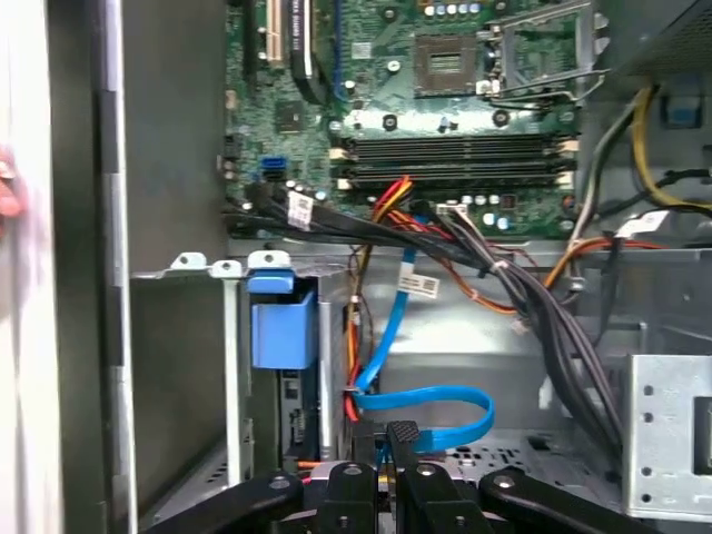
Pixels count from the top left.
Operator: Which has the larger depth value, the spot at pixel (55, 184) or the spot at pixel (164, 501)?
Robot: the spot at pixel (164, 501)
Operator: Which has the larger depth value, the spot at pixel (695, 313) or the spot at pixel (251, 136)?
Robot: the spot at pixel (251, 136)
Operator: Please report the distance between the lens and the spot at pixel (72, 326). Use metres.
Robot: around 0.169m
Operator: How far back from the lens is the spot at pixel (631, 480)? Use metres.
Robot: around 0.160m
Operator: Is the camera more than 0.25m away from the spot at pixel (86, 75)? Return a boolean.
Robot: false
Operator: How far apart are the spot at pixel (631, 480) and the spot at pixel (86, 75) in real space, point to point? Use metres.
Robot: around 0.253m
